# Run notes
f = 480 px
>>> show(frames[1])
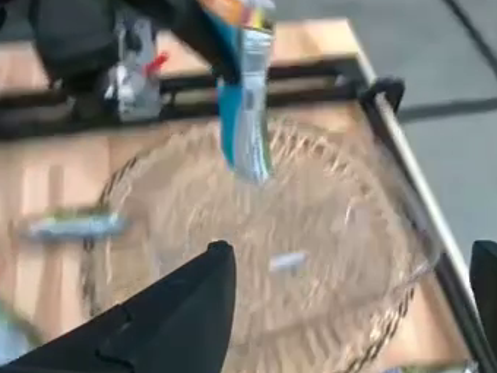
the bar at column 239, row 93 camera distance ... 23 cm
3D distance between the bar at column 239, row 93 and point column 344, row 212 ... 38 cm
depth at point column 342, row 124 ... 67 cm
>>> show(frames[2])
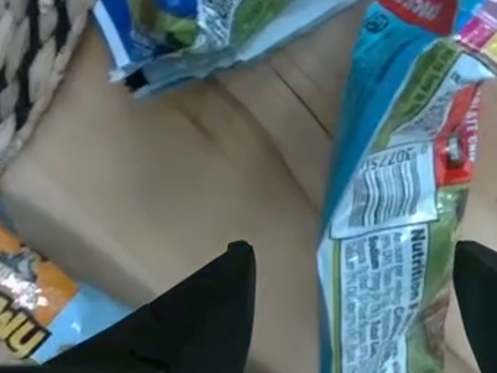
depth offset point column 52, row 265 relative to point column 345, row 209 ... 5 cm
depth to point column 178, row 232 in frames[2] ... 14 cm
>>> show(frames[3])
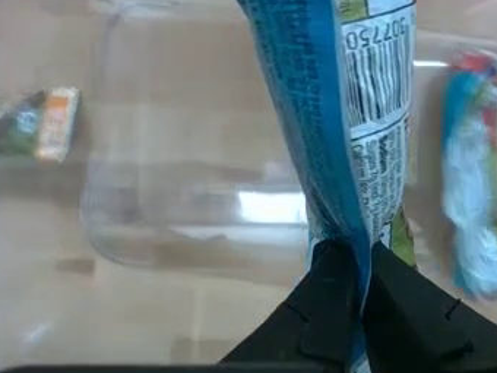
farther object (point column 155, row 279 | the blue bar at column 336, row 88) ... point column 155, row 279
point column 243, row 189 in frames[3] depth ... 26 cm
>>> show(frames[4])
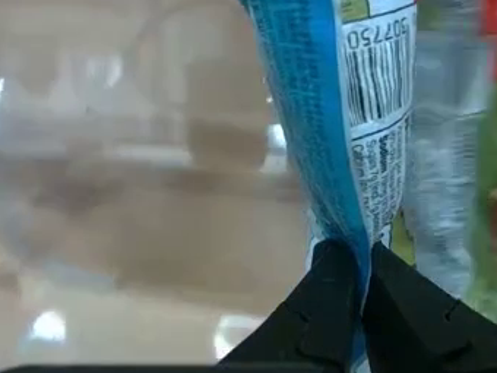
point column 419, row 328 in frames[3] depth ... 6 cm
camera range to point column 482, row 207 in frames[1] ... 160 cm
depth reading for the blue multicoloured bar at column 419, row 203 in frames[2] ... 9 cm
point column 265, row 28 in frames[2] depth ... 9 cm
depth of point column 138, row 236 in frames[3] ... 28 cm
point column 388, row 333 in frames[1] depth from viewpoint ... 50 cm
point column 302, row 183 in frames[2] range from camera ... 12 cm
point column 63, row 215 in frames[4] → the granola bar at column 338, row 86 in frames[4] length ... 12 cm
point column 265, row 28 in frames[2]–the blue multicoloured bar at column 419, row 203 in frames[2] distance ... 5 cm
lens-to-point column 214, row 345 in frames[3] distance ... 28 cm
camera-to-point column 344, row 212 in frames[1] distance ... 58 cm
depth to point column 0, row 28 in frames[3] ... 27 cm
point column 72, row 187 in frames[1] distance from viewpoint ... 61 cm
